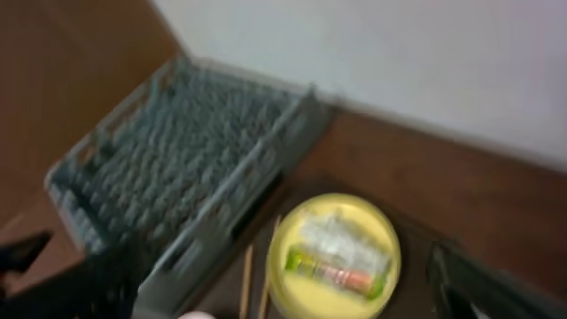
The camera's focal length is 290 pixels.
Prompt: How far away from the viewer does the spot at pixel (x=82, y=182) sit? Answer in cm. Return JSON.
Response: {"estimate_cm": 70}

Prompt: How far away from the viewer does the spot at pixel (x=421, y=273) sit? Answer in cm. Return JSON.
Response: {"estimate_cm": 8}

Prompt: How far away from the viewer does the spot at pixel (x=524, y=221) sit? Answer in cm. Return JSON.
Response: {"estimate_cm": 37}

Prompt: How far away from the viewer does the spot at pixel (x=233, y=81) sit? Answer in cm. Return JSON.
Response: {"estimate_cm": 73}

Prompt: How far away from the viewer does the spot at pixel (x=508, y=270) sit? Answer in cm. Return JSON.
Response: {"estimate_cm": 34}

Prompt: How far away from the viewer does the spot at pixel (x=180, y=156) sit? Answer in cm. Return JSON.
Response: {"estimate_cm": 65}

